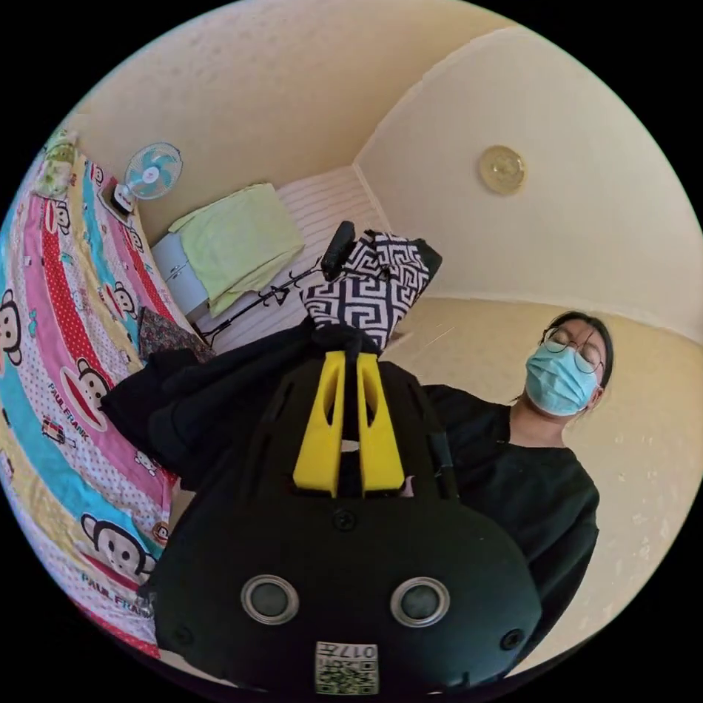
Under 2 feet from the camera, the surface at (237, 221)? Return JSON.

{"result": false}

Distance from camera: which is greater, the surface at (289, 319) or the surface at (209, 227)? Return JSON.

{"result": "surface at (289, 319)"}

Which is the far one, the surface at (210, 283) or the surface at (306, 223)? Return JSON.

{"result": "surface at (306, 223)"}

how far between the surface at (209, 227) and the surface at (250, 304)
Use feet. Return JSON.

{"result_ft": 3.4}

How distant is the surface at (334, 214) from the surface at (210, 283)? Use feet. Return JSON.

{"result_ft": 5.9}

